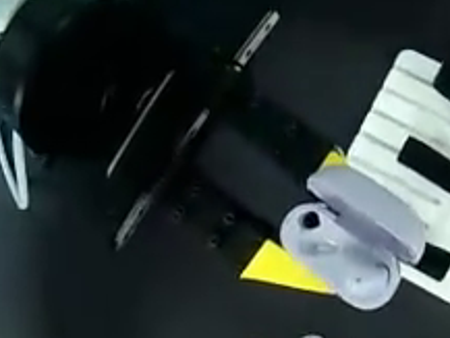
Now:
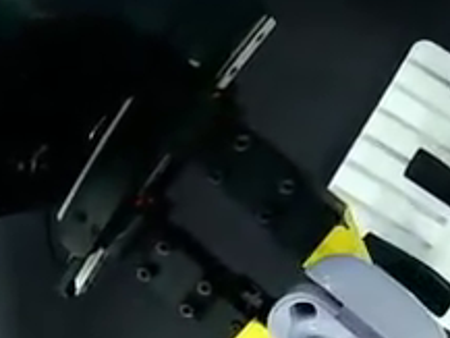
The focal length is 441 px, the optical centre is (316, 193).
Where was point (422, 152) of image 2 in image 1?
[411, 139]
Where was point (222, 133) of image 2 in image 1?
[243, 92]
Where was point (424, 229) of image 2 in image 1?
[421, 211]
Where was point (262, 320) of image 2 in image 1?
[277, 239]
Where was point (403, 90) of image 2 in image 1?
[393, 93]
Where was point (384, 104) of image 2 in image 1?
[377, 106]
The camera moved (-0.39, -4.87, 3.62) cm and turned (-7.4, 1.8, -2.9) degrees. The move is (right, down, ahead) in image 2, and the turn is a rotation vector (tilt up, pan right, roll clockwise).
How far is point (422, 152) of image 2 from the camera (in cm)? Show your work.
In image 1: (411, 139)
Lens distortion: small
Corrected for the turn = (411, 139) rotated by (7.4, -1.8, 2.9) degrees = (403, 85)
Shift in y = 85 - 152 = -67 px
Pixels from centre = 85 - 193 = -108 px
Depth = (focal length · move down - pixels from centre · move ahead) / shift = (441 · (-4.87) - (-108) · 3.62) / (-67) = (-2147.67 - (-390.96)) / (-67) = -1756.71 / (-67) = 26.2 cm
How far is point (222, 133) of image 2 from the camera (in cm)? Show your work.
In image 1: (243, 92)
Lens distortion: small
Corrected for the turn = (243, 92) rotated by (7.4, -1.8, 2.9) degrees = (232, 25)
Shift in y = 25 - 133 = -108 px
Pixels from centre = 25 - 193 = -168 px
Depth = (focal length · move down - pixels from centre · move ahead) / shift = (441 · (-4.87) - (-168) · 3.62) / (-108) = (-2147.67 - (-608.16)) / (-108) = -1539.51 / (-108) = 14.3 cm
